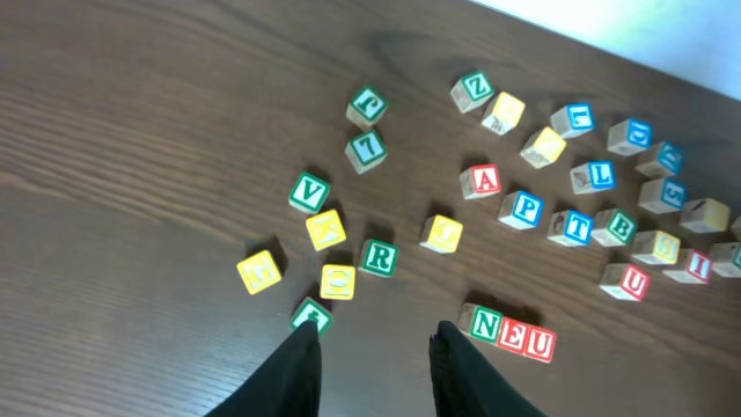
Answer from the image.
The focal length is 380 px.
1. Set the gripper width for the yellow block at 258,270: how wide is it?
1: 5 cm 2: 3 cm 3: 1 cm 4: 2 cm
2
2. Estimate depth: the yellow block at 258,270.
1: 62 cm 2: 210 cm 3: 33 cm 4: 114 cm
3
